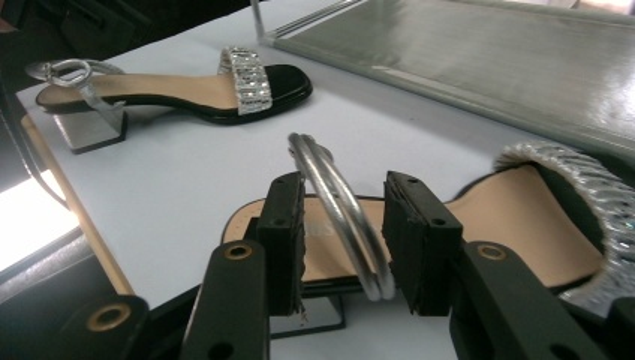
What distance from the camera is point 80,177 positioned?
0.935ft

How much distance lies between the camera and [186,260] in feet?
0.69

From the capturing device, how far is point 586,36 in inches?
13.80

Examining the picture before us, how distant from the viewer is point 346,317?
17.2cm

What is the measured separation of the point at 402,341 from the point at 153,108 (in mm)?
333

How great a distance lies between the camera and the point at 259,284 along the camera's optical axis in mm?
61

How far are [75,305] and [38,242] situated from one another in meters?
1.12

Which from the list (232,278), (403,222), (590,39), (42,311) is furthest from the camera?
(590,39)

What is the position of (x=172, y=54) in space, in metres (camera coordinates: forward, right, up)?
(0.453, -0.201, 0.177)

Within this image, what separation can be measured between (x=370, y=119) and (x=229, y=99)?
0.442 ft

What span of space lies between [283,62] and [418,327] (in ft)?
1.09

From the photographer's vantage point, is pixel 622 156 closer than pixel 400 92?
Yes

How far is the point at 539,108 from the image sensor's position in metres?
0.27

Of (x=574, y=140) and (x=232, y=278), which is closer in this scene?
(x=232, y=278)

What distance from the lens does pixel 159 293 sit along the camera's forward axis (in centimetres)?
19.6

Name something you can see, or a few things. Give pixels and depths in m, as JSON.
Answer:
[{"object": "upright silver ankle strap", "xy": [334, 195], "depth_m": 0.100}]

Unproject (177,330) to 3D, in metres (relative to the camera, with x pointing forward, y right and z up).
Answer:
(0.064, -0.028, -0.030)

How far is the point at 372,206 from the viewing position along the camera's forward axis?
0.17 m
